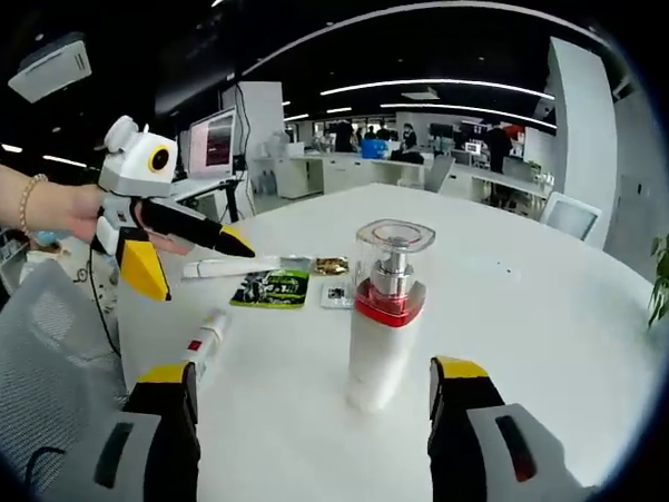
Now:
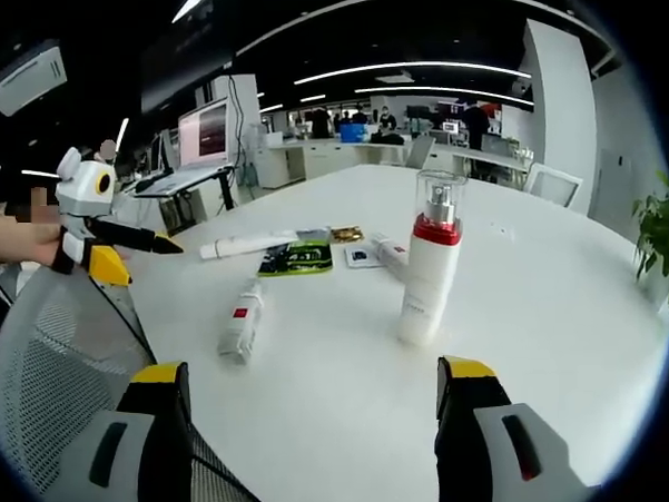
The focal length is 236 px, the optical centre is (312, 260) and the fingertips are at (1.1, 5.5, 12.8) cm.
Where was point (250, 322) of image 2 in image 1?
[201, 356]
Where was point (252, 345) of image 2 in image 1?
[200, 382]
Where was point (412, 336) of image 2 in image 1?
[359, 402]
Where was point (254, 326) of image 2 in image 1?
[206, 361]
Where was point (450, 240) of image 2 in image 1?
[395, 322]
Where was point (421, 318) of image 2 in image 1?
[364, 388]
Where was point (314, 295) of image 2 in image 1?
[277, 336]
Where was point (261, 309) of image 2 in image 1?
[218, 344]
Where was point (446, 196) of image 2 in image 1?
[399, 264]
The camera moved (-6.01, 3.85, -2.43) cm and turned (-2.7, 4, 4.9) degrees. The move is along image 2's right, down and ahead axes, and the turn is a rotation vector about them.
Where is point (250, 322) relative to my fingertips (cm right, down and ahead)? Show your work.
In image 1: (201, 356)
Lens distortion: too large to triangulate
Depth by eye ≈ 24.2 cm
Right of the camera ≈ -6.7 cm
Down from the camera ≈ 6.6 cm
Offset = (right, down, depth) - fingertips = (-6.7, 6.6, 24.2) - (1.1, 5.5, 12.8) = (-7.8, 1.1, 11.4) cm
Would the fingertips close on that exact spot? no
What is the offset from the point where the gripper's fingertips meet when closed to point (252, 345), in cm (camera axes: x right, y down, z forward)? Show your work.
In image 1: (200, 382)
Lens distortion: too large to triangulate
Depth by eye ≈ 23.5 cm
Right of the camera ≈ -6.4 cm
Down from the camera ≈ 9.1 cm
Offset = (right, down, depth) - fingertips = (-6.4, 9.1, 23.5) - (1.1, 5.5, 12.8) = (-7.5, 3.6, 10.7) cm
Would the fingertips close on that exact spot? no
